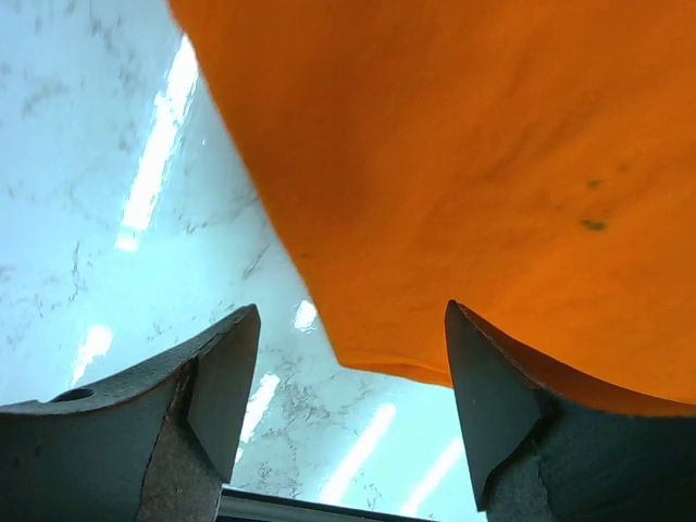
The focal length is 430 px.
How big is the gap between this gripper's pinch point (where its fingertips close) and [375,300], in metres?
0.06

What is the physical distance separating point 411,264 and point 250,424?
12.4 cm

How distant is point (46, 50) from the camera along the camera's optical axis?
14.2cm

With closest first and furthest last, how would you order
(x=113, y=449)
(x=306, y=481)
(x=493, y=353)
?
(x=113, y=449) → (x=493, y=353) → (x=306, y=481)

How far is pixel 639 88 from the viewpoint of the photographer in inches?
7.24

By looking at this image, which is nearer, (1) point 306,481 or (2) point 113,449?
(2) point 113,449

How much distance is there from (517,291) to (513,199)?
52mm

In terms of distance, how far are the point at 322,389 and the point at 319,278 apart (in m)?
0.07

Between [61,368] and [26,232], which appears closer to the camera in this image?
[26,232]

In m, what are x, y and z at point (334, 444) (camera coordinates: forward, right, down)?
(0.249, -0.012, 0.107)

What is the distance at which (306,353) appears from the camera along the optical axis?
217 mm

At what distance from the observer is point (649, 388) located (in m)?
0.28

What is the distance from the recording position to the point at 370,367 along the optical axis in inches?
8.89

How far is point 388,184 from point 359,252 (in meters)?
0.03

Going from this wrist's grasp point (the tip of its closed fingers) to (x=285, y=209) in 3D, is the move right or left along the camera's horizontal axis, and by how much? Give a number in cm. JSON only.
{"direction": "left", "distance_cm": 2.7}

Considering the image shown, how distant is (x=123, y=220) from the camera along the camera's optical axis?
0.17 meters

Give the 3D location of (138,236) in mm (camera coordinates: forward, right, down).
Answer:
(175, -89, -11)

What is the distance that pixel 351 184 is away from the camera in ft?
0.59

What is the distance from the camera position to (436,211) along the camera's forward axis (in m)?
0.19

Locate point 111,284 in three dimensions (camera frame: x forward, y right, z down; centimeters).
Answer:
(18.2, -10.5, 0.9)

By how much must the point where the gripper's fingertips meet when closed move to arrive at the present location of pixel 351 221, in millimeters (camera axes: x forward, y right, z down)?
(39, 1, -37)

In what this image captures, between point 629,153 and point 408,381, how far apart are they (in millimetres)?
158

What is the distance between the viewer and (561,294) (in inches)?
9.00

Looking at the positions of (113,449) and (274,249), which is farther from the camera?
(274,249)

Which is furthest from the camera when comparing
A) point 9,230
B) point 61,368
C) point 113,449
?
point 61,368

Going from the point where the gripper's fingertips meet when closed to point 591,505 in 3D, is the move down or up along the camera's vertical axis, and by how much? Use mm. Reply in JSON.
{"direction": "down", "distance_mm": 17}
